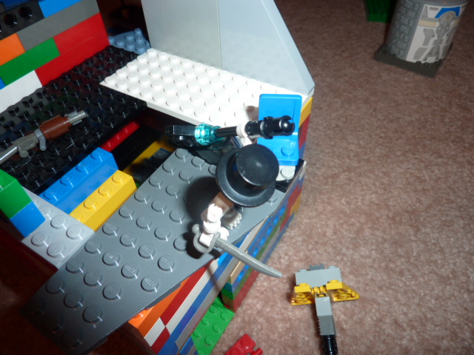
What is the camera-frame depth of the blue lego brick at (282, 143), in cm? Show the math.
Edges: (283, 94), (280, 165)
Actual size parallel to the image plane ≈ 2.8 cm
Size in the image = √((283 - 280)² + (165 - 94)²) = 71 px
Focal length ≈ 340 px
Depth = focal length · actual size / size in the image = 340 · 2.8 / 71 = 13.4 cm
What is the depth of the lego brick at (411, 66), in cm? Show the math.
Edges: (374, 52), (439, 69)
Actual size parallel to the image plane ≈ 7.7 cm
Size in the image = √((439 - 374)² + (69 - 52)²) = 67 px
Depth = focal length · actual size / size in the image = 340 · 7.7 / 67 = 39.1 cm
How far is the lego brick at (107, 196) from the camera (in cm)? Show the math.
Edges: (129, 175), (82, 223)
Actual size parallel to the image plane ≈ 2.9 cm
Size in the image = √((129 - 82)² + (223 - 175)²) = 67 px
Depth = focal length · actual size / size in the image = 340 · 2.9 / 67 = 14.7 cm
